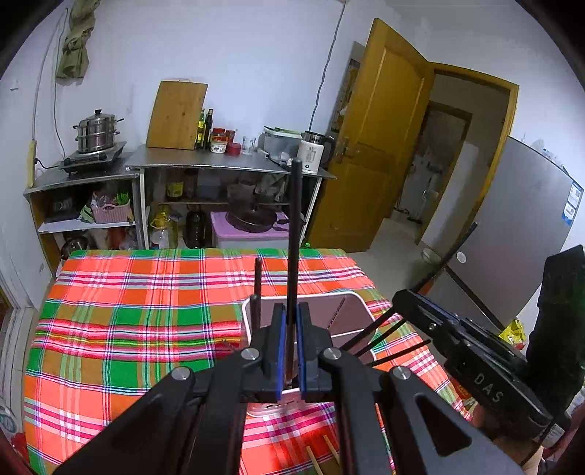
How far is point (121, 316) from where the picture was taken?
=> 28.2 cm
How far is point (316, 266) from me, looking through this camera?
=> 55.2 cm
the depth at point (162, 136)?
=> 108.3 cm
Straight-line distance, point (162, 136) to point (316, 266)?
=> 123.6 cm
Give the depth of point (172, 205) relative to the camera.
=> 133.3 cm
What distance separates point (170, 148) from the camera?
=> 113.5 cm
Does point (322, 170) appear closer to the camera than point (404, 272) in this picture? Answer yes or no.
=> Yes
